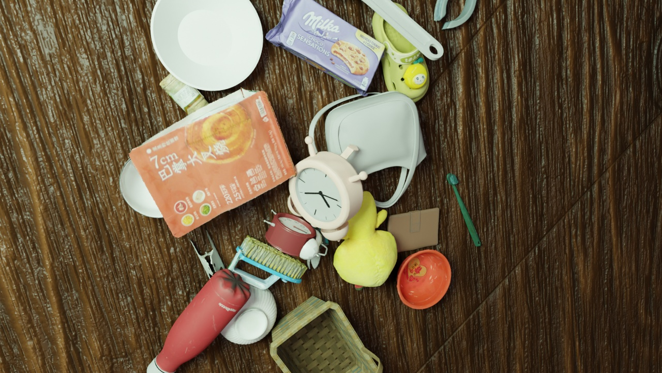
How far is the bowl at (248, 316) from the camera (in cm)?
87.4
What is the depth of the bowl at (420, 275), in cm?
100.7
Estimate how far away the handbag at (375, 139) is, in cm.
90.4
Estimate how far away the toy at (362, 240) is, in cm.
91.8
